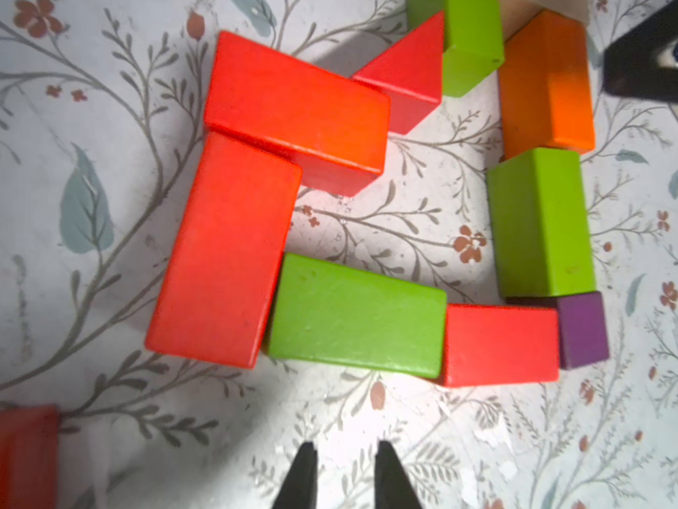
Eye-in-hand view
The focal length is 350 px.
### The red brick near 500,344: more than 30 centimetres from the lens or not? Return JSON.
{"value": false}

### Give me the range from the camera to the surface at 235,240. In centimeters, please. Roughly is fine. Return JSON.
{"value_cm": 10}

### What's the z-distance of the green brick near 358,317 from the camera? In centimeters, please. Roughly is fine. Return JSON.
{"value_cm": 11}

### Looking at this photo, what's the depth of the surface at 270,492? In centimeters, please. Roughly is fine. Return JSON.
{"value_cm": 12}

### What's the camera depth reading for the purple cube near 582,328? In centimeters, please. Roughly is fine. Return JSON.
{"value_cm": 15}

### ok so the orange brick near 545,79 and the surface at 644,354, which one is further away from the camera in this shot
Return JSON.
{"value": "surface at 644,354"}

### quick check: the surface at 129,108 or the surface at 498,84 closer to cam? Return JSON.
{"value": "surface at 129,108"}

